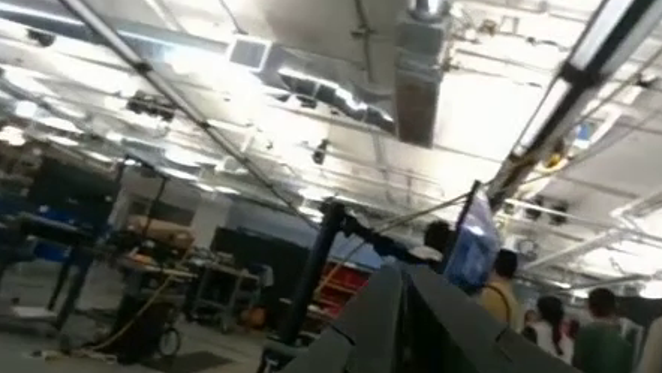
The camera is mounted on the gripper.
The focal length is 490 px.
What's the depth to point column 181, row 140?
6.24 m.
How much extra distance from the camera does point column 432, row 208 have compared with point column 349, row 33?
1.87 m.
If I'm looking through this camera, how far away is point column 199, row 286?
6.56 m.
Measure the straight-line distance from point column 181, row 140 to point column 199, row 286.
1.95 m.
